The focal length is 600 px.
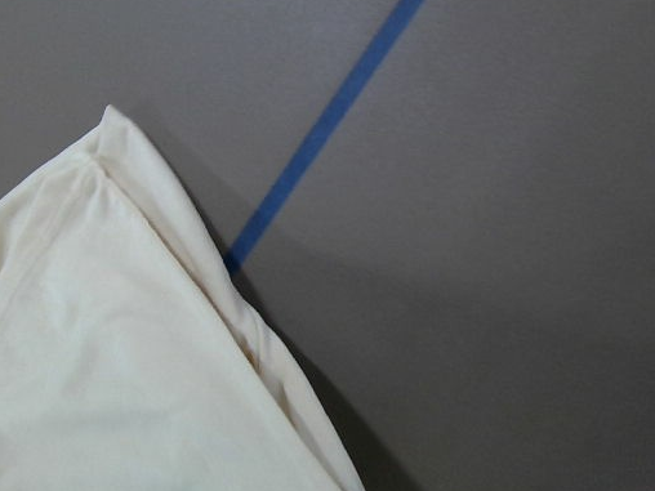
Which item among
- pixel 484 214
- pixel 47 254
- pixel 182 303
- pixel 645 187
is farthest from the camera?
pixel 47 254

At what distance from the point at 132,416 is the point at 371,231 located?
0.459ft

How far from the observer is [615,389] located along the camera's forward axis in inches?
8.04

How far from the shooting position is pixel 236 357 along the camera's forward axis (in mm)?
260

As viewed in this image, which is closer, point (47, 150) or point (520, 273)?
point (520, 273)

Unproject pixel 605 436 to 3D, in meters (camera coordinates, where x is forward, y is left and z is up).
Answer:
(0.204, -0.096, -0.066)

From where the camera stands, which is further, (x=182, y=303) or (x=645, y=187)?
(x=182, y=303)

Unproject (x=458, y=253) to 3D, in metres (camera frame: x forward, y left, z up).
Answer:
(0.231, -0.051, -0.003)

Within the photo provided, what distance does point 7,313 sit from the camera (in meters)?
0.323

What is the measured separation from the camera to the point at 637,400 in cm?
20.1

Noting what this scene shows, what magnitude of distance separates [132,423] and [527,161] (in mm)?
207

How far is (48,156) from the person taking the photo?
327 millimetres

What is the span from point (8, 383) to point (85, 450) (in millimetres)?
63

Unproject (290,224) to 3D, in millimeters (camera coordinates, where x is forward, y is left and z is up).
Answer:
(263, 16, 9)

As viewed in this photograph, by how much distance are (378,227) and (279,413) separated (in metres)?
0.087

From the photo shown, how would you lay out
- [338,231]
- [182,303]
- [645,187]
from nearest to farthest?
1. [645,187]
2. [338,231]
3. [182,303]

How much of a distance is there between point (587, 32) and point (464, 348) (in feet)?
0.419

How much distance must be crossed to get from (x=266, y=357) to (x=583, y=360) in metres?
0.127

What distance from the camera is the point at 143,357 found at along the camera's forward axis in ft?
0.906

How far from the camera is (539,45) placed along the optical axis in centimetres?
22.6

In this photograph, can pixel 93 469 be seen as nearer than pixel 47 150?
Yes

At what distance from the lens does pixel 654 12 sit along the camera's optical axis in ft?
0.691

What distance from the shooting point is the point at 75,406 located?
29.1 centimetres
